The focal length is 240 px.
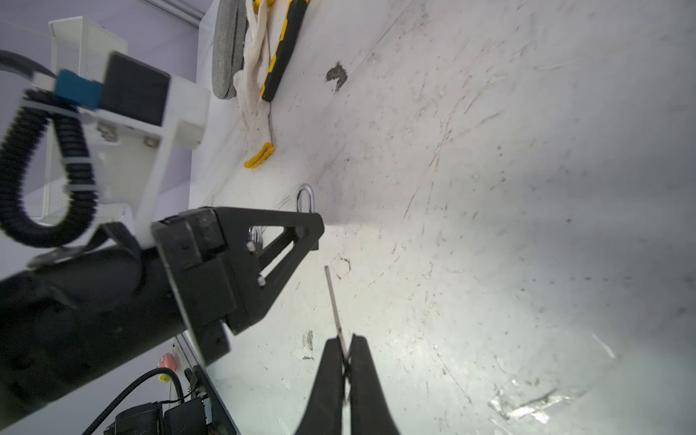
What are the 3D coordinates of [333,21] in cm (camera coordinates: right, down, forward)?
(-1.0, -17.4, 24.1)

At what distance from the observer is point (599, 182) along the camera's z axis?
0.109 meters

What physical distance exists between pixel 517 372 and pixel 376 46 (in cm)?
22.8

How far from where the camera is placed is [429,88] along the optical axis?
167 millimetres

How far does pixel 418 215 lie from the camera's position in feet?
0.554

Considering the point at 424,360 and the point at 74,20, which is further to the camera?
the point at 74,20

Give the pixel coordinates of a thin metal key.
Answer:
[333,302]

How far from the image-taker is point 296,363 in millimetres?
261

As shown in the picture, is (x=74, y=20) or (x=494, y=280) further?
(x=74, y=20)

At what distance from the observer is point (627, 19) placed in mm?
105

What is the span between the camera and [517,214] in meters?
0.129

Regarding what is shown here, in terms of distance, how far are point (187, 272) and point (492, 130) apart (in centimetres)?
17.5

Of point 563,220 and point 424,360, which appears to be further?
point 424,360

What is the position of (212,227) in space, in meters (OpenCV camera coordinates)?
(-0.069, 0.008, 0.129)

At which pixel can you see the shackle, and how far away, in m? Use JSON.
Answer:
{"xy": [305, 199], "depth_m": 0.263}

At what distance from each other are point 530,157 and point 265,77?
29.2 centimetres

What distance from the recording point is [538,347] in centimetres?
12.1

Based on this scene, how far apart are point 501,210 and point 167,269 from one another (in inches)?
6.70

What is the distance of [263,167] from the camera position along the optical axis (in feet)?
1.093
